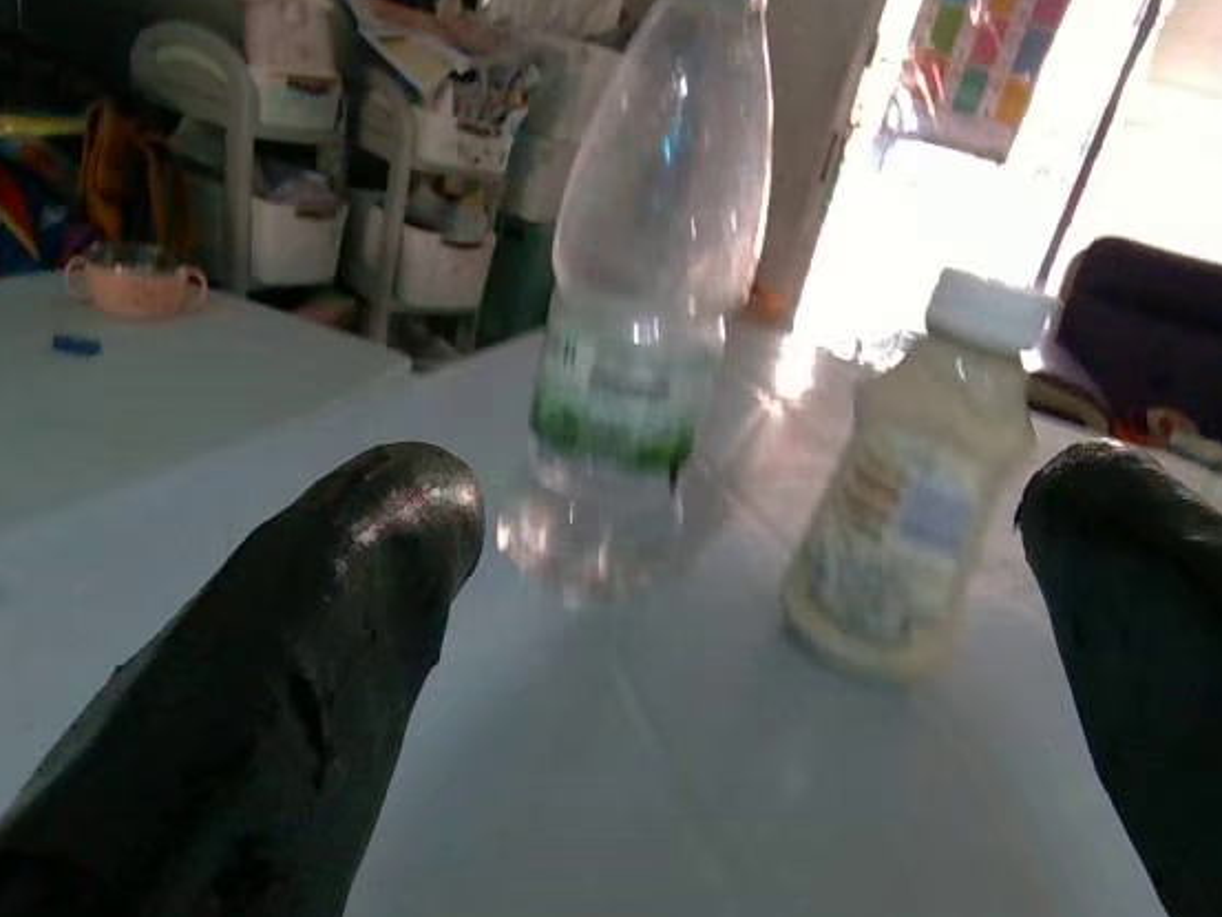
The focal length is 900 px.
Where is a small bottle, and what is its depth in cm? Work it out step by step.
Pixel: (904, 498)
Edge pixels: (849, 668), (995, 283)
Apparent size = √((995 - 849)² + (668 - 283)²) = 412 px
True size ≈ 12.5 cm
Depth = focal length · true size / apparent size = 900 · 12.5 / 412 = 27.3 cm
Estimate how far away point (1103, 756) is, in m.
0.086
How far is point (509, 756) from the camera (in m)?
0.213
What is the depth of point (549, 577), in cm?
28.5
